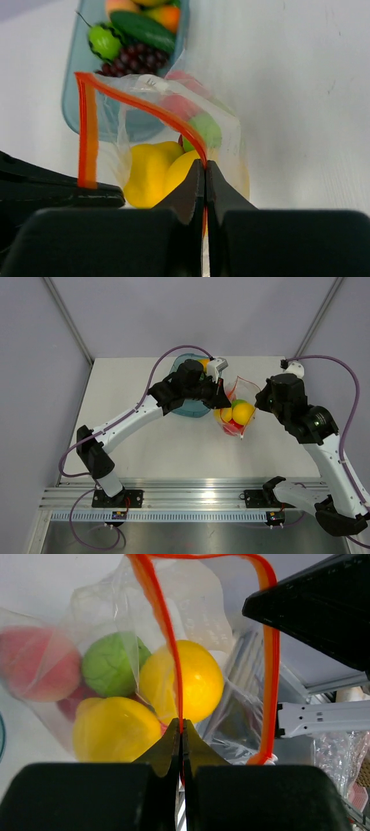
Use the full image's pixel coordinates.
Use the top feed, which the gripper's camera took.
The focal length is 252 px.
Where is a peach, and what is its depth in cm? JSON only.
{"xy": [119, 4], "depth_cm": 52.0}
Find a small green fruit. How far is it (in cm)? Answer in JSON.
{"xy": [104, 41], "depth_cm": 50.6}
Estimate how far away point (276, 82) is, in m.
0.475
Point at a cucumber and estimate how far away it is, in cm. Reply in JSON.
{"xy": [143, 31], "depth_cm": 47.1}
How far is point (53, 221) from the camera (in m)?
0.033
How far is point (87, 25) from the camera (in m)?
0.538
